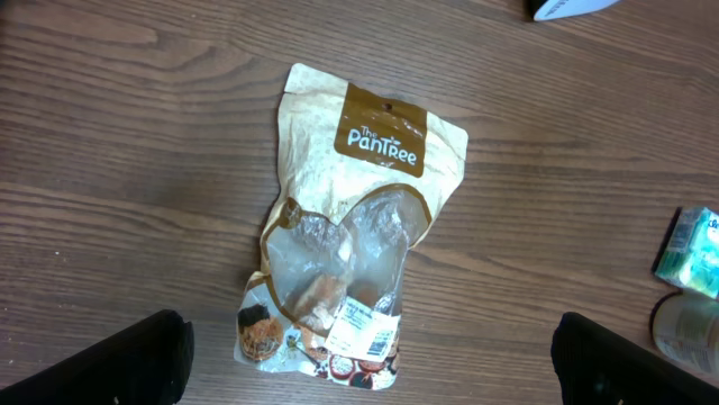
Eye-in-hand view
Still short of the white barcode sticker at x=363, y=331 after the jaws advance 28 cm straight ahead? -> no
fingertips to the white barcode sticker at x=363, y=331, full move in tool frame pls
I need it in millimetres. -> It's 3 mm right, 129 mm down and 127 mm forward in the gripper's frame.
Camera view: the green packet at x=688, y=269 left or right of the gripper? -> Easy: right.
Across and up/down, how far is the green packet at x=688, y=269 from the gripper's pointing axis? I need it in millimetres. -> The in-plane displacement from the gripper axis to the green packet at x=688, y=269 amounts to 309 mm right and 134 mm down.
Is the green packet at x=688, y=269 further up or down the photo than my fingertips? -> In the photo, the green packet at x=688, y=269 appears further up.
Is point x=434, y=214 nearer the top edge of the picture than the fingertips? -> Yes.
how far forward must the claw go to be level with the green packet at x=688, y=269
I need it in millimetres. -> 209 mm more.
